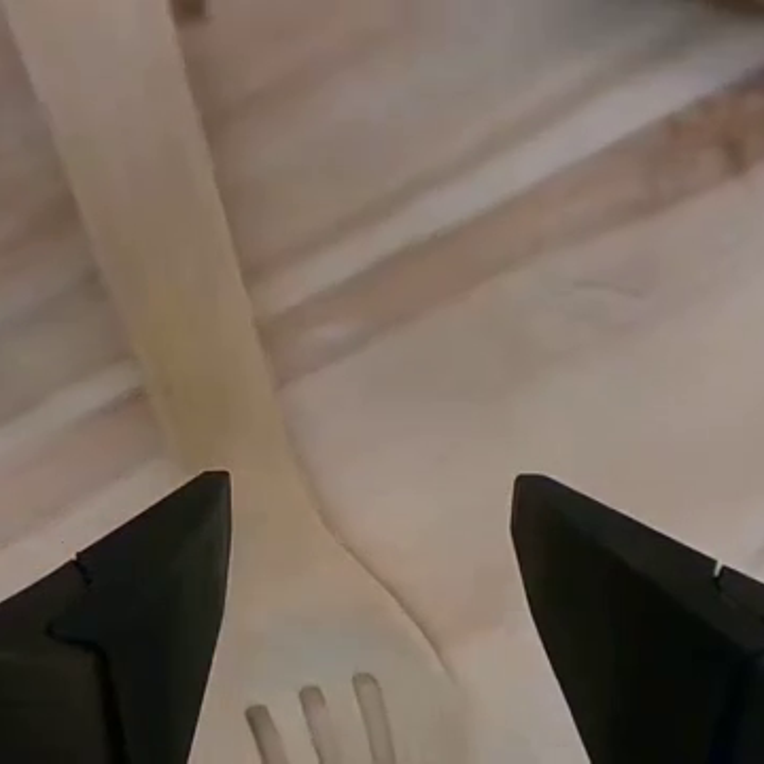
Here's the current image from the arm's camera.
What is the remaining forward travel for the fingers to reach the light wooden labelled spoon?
0.025 metres
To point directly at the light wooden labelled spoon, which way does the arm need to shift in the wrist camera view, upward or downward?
down
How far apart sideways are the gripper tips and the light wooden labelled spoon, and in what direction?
left 0.004 metres
